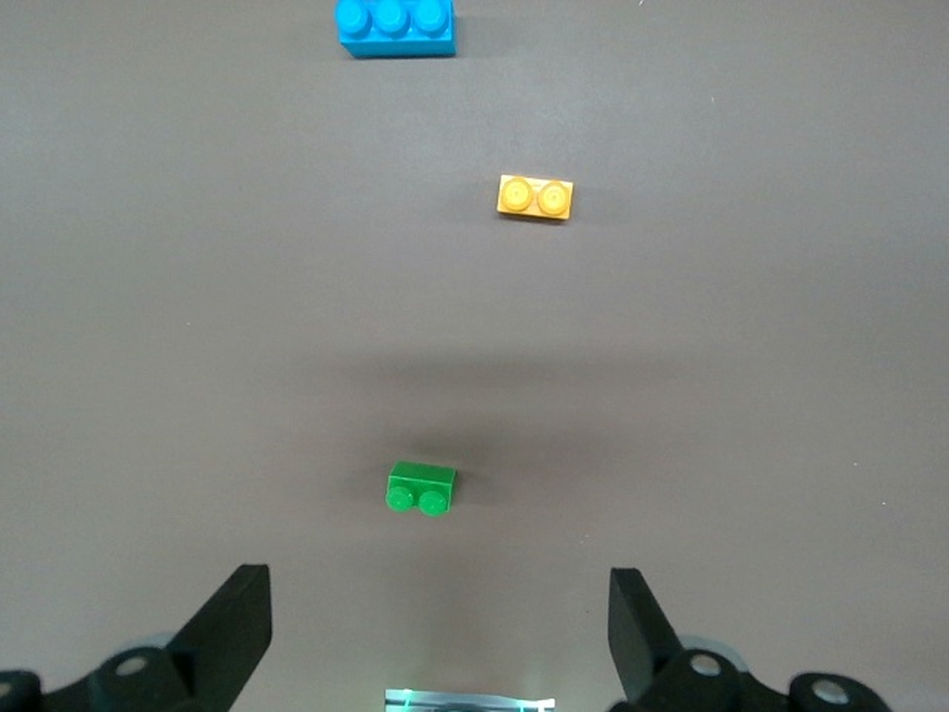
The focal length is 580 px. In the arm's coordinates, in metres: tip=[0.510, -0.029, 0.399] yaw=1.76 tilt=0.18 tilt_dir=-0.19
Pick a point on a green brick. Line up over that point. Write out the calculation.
Green brick: pixel (420, 485)
Going straight down, the gripper lands at: (496, 318)
Gap right in the picture ≈ -0.073 m
Gap up in the picture ≈ -0.155 m
Picture right, in the arm's axes = (cos(yaw), sin(yaw)) = (cos(1.76), sin(1.76)) = (-0.188, 0.982)
Picture up, in the arm's axes = (-sin(yaw), cos(yaw)) = (-0.982, -0.188)
Move = gap right × picture right + gap up × picture up = -0.073 × (-0.188, 0.982) + (-0.155) × (-0.982, -0.188) = (0.166, -0.043) m
Target = tip + move = (0.510, -0.029) + (0.166, -0.043) = (0.676, -0.072) m
Distance to move = √(0.166² + (-0.043)²) = 0.171 m
Lined up to begin with (within 0.02 m)? 0.171 ≥ 0.02, so no
